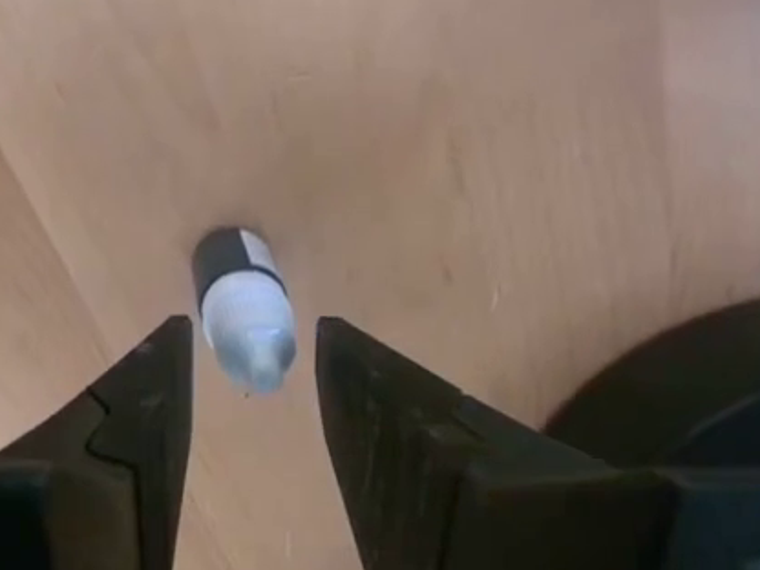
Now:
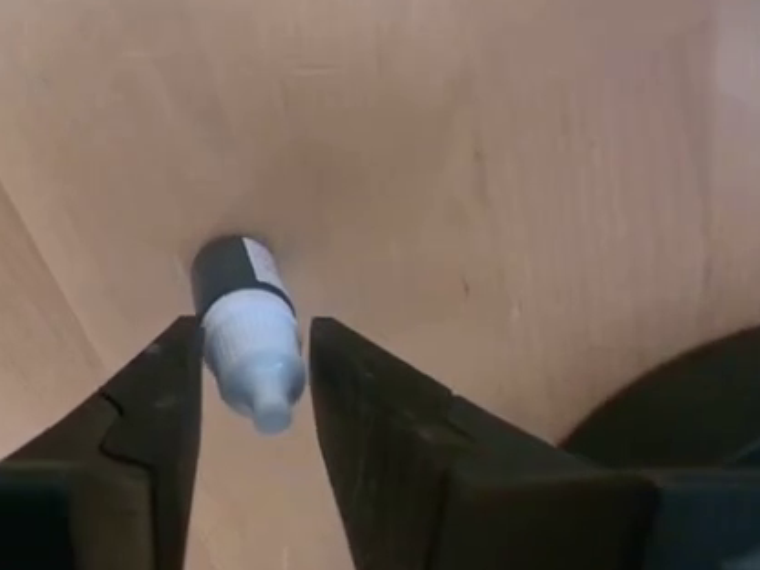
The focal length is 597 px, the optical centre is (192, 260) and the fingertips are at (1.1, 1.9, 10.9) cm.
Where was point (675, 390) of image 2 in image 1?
[649, 369]
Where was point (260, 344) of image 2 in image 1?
[253, 317]
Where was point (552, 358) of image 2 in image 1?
[533, 340]
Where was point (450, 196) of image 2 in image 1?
[429, 191]
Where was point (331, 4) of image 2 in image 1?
[314, 16]
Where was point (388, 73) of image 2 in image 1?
[369, 79]
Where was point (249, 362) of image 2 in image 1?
[242, 332]
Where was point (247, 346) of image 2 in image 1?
[241, 318]
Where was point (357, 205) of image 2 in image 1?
[343, 198]
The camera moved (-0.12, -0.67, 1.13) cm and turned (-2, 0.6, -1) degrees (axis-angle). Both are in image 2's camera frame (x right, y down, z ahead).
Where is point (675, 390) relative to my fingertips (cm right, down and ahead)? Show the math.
Match in image 1: (649, 369)
Lens distortion: small
With the camera's turn undone = (649, 369) rotated by (2, -0.6, 1) degrees = (635, 355)
Parallax in x = 635 − 675 = -40 px
Pixels from centre = 635 − 192 = 443 px
Depth = (focal length × move right − pixels from centre × move ahead) / parallax = (597 × (-0.12) − 443 × 1.13) / (-40) = (-71.64 − 500.59) / (-40) = -572.23 / (-40) = 14.3 cm
Right of the camera ≈ 11.8 cm
Down from the camera ≈ 3.2 cm
Offset = (right, down, depth) − fingertips = (11.8, 3.2, 14.3) − (1.1, 1.9, 10.9) = (10.7, 1.3, 3.4) cm
Between the fingers? no
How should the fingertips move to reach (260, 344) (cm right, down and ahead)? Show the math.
Match in image 1: (253, 317)
Lens distortion: small
With the camera's turn undone = (253, 317) rotated by (2, -0.6, 1) degrees = (246, 297)
Parallax in y = 297 − 344 = -47 px
Pixels from centre = 297 − 260 = 37 px
Depth = (focal length × move down − pixels from centre × move ahead) / parallax = (597 × (-0.67) − 37 × 1.13) / (-47) = (-399.99 − 41.81) / (-47) = -441.8 / (-47) = 9.4 cm
Right of the camera = (x − centre x) × depth / focal length = (260 − 192) × 9.4 / 597 = 1.1 cm
Down from the camera = (y − centre y) × depth / focal length = (344 − 260) × 9.4 / 597 = 1.3 cm
Offset = (right, down, depth) − fingertips = (1.1, 1.3, 9.4) − (1.1, 1.9, 10.9) = (0.0, -0.6, -1.5) cm
Between the fingers? maybe
